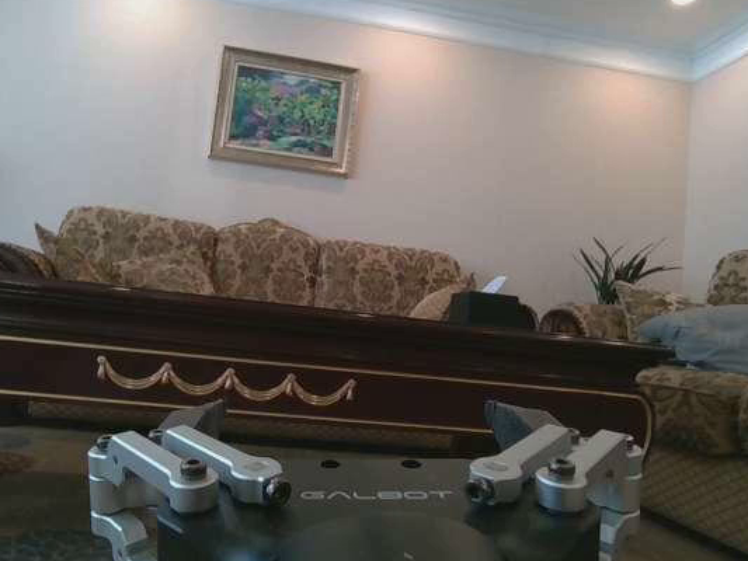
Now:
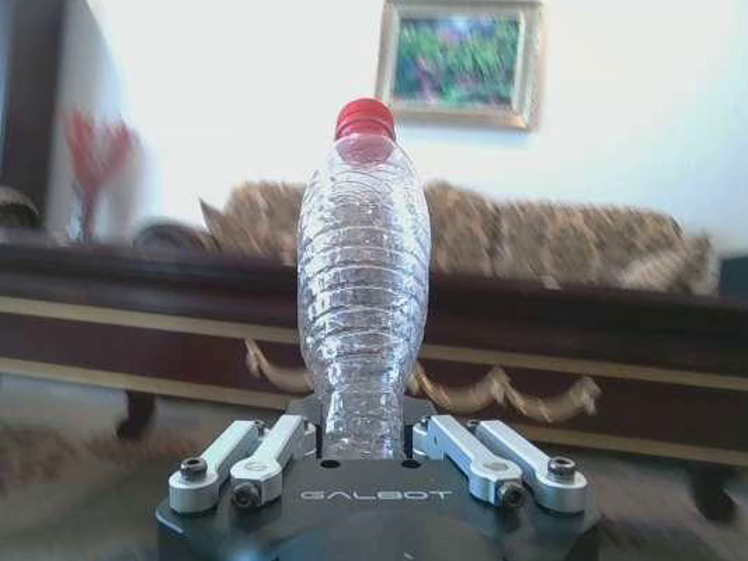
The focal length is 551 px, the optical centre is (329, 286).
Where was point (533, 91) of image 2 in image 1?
[351, 144]
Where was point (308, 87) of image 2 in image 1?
[147, 119]
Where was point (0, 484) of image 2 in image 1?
out of view
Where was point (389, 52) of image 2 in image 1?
[227, 95]
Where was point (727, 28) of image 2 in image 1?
[494, 112]
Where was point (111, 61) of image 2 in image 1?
out of view
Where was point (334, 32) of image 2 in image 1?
[175, 71]
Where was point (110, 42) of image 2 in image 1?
out of view
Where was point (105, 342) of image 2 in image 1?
out of view
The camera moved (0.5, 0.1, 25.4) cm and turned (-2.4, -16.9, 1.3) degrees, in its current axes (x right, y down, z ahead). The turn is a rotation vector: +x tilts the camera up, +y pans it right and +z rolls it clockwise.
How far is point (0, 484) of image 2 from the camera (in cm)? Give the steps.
Match in image 1: out of view, so can't triangulate
Depth ~ 108.6 cm
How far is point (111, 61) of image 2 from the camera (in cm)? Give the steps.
Match in image 1: out of view, so can't triangulate
Depth ~ 291.8 cm
